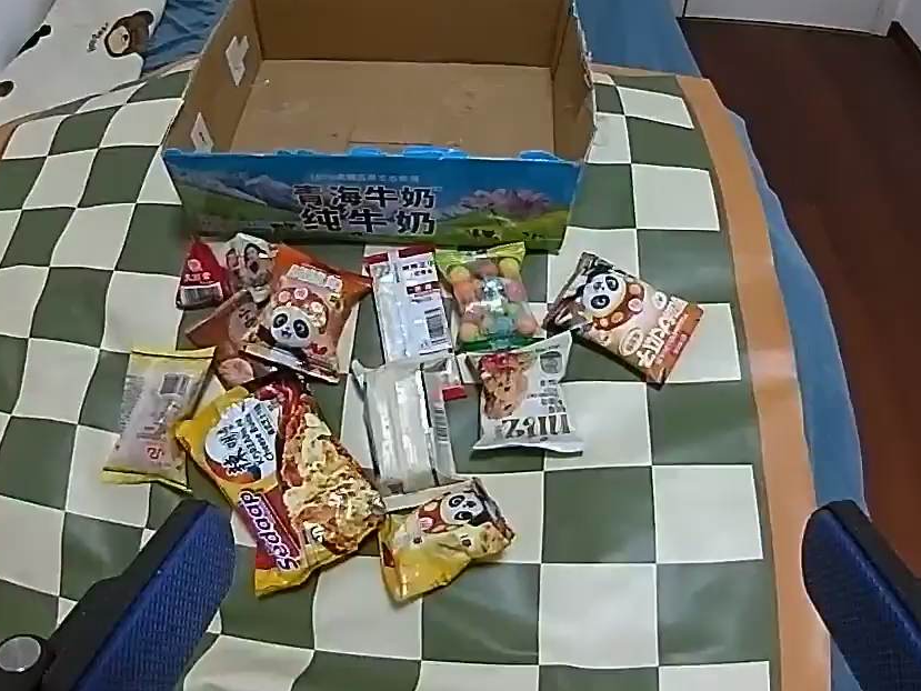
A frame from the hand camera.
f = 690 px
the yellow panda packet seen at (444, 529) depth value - 473 millimeters.
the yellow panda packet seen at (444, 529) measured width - 92 millimeters.
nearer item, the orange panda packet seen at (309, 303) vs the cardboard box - The orange panda packet.
